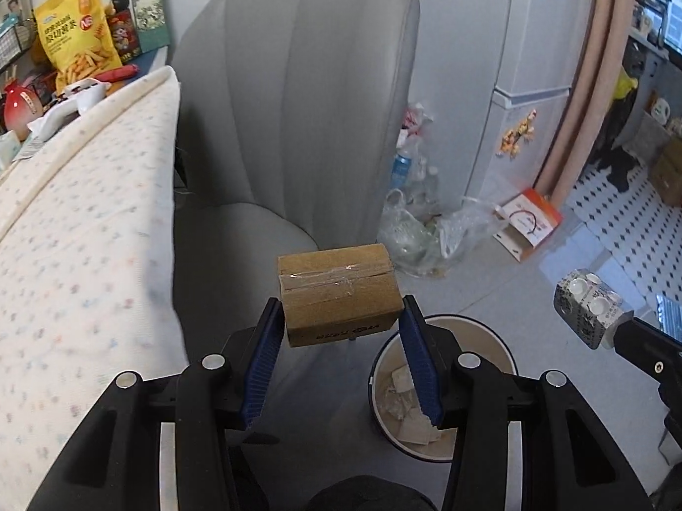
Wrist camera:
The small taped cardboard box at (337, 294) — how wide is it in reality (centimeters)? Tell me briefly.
In reality, the small taped cardboard box at (337, 294) is 4.5 centimeters wide.
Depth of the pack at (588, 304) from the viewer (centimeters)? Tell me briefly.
Seen from the camera, the pack at (588, 304) lies at a depth of 10.8 centimeters.
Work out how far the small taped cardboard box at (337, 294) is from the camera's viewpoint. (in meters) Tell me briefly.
The small taped cardboard box at (337, 294) lies at roughly 0.112 meters from the camera.
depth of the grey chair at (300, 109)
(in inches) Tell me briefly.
In this image, the depth of the grey chair at (300, 109) is roughly 16.7 inches.
